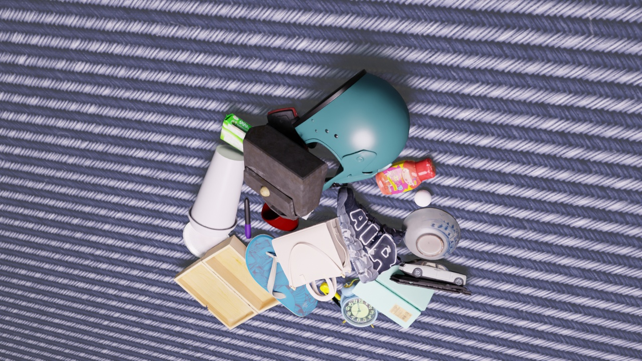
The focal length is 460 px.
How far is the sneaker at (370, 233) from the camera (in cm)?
113.7
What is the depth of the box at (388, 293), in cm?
122.5
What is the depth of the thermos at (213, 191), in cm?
118.6
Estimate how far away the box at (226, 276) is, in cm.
136.8
